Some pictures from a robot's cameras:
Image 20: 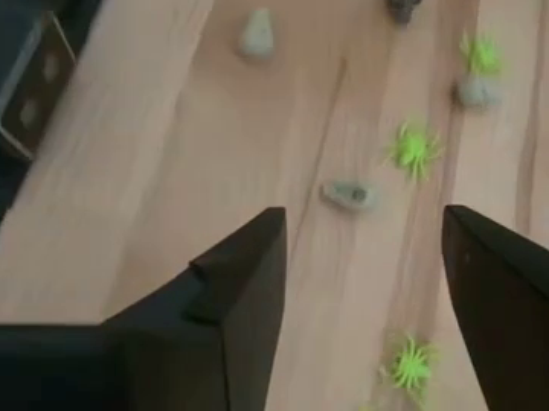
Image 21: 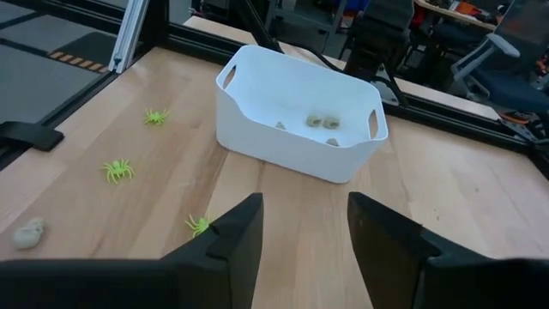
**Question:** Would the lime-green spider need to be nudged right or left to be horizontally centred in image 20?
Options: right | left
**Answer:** left

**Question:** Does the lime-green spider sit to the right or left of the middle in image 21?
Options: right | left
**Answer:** left

